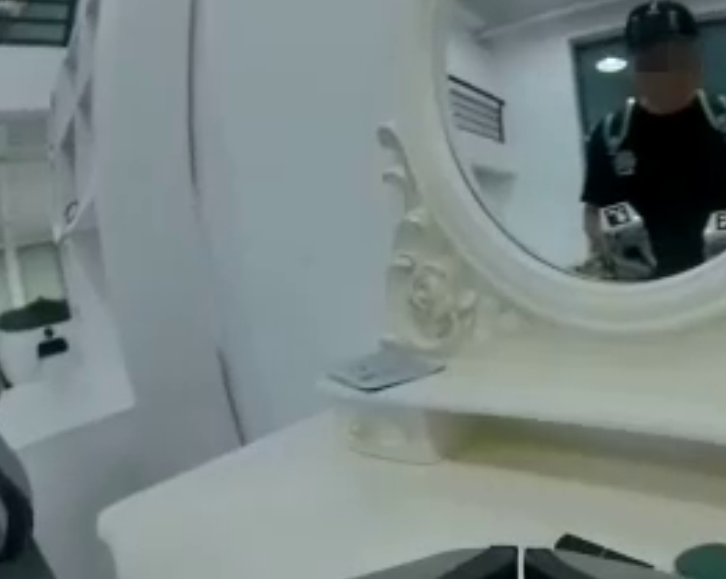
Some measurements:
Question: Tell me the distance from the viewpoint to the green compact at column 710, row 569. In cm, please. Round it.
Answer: 17

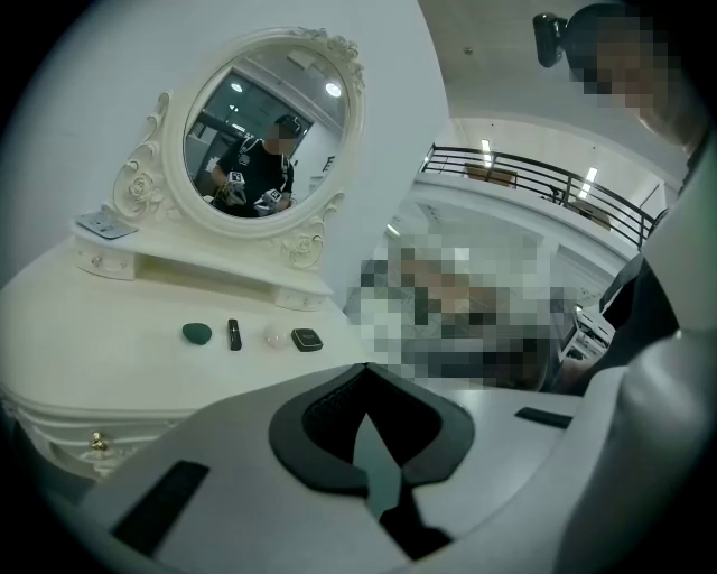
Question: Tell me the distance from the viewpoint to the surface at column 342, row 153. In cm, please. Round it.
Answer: 50

